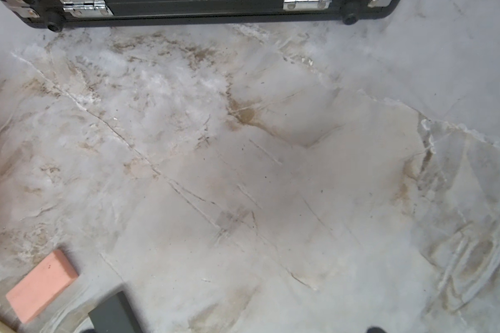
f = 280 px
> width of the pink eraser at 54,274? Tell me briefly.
Best guess: 2.5 cm.
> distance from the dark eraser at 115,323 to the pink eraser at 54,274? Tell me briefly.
About 5.6 cm apart.
